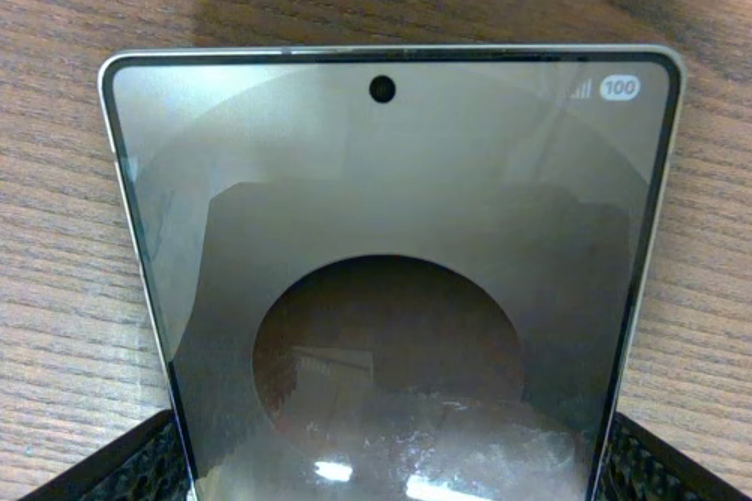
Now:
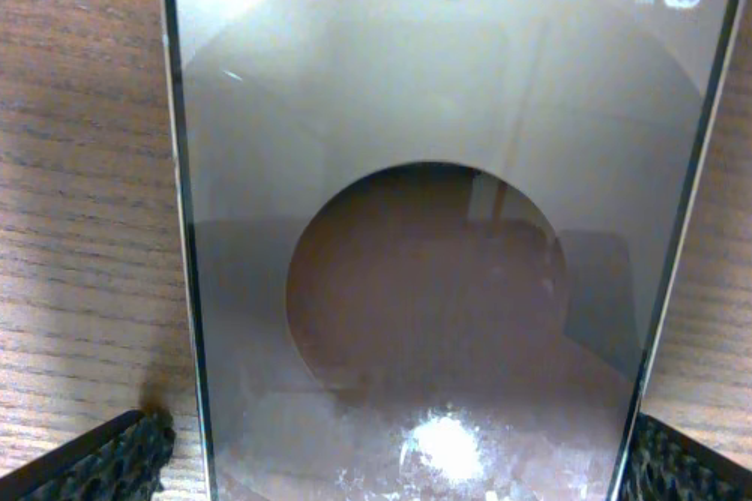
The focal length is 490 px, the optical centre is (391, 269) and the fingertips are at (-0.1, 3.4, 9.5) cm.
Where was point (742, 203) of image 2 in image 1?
[669, 253]
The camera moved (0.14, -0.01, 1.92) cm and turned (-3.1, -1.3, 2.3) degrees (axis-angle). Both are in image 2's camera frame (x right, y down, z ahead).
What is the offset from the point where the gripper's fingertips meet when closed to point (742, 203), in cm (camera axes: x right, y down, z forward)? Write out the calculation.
Match in image 1: (669, 253)
Lens distortion: small
Corrected for the turn = (669, 253) rotated by (3.1, 1.3, -2.3) degrees = (684, 214)
Parallax in x = 684 - 742 = -58 px
Pixels from centre = 684 - 391 = 293 px
Depth = (focal length · move right - pixels from centre · move ahead) / parallax = (490 · 0.14 - 293 · 1.92) / (-58) = (68.6 - 562.56) / (-58) = -493.96 / (-58) = 8.5 cm
Right of the camera = (x - centre x) · depth / focal length = (742 - 391) · 8.5 / 490 = 6.1 cm
Down from the camera = (y - centre y) · depth / focal length = (203 - 269) · 8.5 / 490 = -1.1 cm
Offset = (right, down, depth) - fingertips = (6.1, -1.1, 8.5) - (-0.1, 3.4, 9.5) = (6.2, -4.5, -1.0) cm
Between the fingers? no
